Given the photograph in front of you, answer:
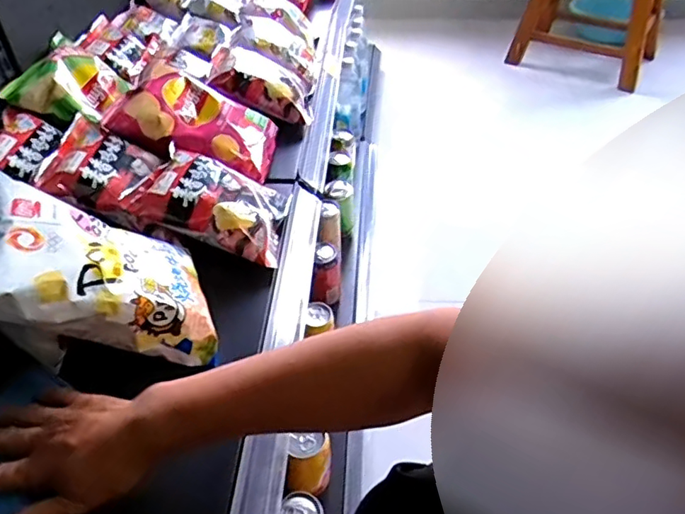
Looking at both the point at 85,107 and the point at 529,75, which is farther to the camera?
the point at 529,75

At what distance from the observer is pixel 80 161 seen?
623 millimetres

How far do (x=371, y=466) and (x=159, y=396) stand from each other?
0.466m

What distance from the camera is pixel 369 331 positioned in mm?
386

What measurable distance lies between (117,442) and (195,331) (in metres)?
0.139

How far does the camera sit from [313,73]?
0.999 metres

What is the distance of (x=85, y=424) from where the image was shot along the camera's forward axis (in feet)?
1.406

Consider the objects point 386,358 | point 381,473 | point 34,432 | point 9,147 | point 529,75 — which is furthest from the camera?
point 529,75

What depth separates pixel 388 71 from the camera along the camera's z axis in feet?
7.084

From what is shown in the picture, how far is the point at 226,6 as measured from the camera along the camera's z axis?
108.2 cm

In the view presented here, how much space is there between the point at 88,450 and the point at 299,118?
600 mm

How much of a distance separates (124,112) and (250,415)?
1.475ft

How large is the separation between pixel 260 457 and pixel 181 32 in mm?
810

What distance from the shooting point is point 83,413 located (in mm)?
447

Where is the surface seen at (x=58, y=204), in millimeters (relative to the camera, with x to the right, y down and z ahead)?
(-258, -48, 498)

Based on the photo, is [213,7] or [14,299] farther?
[213,7]

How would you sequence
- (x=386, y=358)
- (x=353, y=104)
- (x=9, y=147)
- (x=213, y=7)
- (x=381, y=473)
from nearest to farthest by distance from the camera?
(x=386, y=358), (x=9, y=147), (x=381, y=473), (x=213, y=7), (x=353, y=104)

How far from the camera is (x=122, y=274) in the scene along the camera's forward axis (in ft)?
1.583

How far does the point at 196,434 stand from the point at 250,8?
2.891ft

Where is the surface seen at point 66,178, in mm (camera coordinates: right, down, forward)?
(-307, -87, 610)

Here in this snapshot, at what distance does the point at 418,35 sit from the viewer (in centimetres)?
232.4

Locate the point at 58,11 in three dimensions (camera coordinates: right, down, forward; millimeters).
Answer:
(-413, -356, 797)
